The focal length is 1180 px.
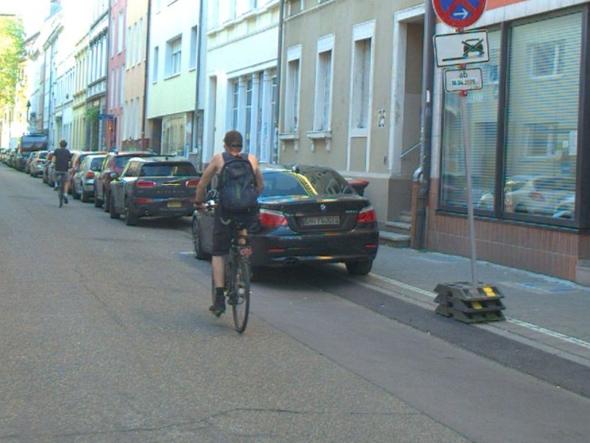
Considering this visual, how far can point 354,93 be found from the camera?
23740mm

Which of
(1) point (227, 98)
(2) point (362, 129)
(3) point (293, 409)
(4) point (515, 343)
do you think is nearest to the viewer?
(3) point (293, 409)

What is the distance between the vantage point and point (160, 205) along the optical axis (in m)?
25.5

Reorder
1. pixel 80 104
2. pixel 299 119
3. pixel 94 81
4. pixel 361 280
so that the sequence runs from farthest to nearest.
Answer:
1. pixel 80 104
2. pixel 94 81
3. pixel 299 119
4. pixel 361 280

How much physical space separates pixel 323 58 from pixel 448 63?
1427cm

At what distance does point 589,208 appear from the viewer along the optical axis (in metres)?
15.3

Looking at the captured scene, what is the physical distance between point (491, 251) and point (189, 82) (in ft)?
79.5

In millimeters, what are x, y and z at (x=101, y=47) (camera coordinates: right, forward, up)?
(-11550, 69407, 9938)

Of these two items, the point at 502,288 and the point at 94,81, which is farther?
the point at 94,81

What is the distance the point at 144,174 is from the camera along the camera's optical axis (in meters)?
25.8

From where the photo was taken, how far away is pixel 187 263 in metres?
17.7

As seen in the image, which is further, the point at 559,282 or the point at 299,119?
the point at 299,119

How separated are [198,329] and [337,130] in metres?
14.4

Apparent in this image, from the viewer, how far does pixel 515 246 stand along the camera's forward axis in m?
17.0

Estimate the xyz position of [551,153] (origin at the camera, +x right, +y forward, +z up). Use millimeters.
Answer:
(3379, 15973, 867)

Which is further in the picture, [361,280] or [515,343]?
[361,280]

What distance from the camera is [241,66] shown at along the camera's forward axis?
33.6 m

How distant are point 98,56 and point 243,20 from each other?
39.1 meters

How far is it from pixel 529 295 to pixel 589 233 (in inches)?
65.9

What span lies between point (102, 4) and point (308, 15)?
1756 inches

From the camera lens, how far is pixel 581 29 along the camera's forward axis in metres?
14.9

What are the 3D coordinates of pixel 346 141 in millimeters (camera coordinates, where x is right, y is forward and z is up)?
(1041, 24189, 1548)

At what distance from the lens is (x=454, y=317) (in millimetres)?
12495
